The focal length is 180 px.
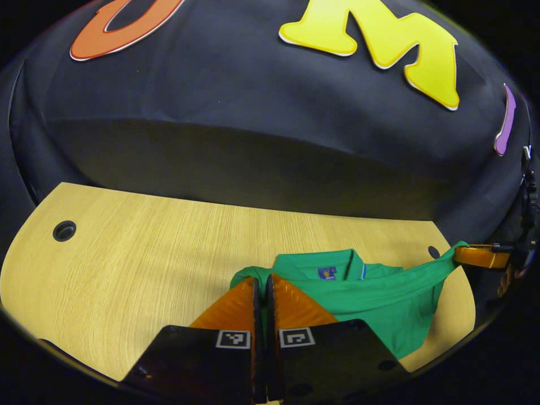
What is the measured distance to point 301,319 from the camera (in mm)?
74

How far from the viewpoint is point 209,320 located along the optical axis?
70mm

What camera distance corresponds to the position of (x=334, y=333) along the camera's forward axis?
0.171 feet

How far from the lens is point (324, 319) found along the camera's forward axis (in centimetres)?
7.1

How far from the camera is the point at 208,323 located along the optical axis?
0.224 ft

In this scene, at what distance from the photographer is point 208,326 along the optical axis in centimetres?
6.5

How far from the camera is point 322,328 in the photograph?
0.186 feet

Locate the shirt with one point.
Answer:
(378,292)

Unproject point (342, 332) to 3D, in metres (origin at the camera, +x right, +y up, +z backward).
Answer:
(0.030, -0.061, -0.052)

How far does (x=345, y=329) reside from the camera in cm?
5.3
